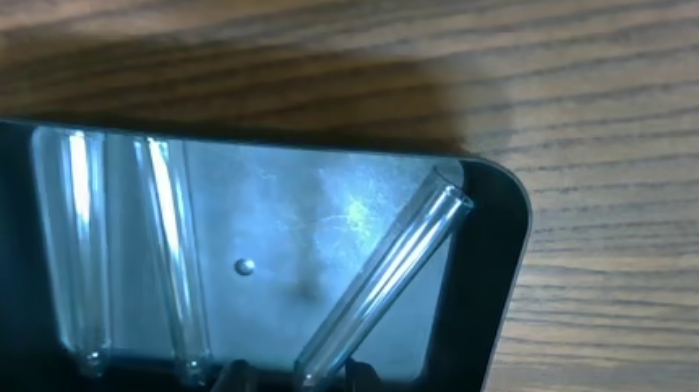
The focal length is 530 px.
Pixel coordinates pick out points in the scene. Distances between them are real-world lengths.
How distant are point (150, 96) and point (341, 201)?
0.263 ft

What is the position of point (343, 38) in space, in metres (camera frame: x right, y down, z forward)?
(-0.003, -0.054, 0.186)

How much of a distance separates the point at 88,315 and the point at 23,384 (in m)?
0.036

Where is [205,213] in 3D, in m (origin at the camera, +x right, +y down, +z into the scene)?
(-0.057, 0.007, 0.204)

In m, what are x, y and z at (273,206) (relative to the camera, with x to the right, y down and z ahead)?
(-0.030, 0.004, 0.204)

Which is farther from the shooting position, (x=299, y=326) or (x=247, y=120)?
(x=299, y=326)

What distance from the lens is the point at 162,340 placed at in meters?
0.224

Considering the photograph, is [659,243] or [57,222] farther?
[659,243]

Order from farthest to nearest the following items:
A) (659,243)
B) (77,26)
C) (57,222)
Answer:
(659,243) → (57,222) → (77,26)

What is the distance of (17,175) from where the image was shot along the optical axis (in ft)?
0.604

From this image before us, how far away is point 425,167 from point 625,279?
3.91 inches

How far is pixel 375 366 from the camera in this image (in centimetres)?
23.0

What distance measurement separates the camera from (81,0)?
17.7 cm

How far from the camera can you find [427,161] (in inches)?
7.91

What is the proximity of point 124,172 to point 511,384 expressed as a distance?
0.629ft

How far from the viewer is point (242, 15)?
0.594 feet

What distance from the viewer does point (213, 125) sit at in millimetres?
193

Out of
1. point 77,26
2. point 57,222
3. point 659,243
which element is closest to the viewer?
point 77,26

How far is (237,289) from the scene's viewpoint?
216 mm

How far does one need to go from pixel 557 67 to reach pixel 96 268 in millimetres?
192

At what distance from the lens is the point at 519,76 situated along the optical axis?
0.195 meters

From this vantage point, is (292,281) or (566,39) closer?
(566,39)

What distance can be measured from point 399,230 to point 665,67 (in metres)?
0.108
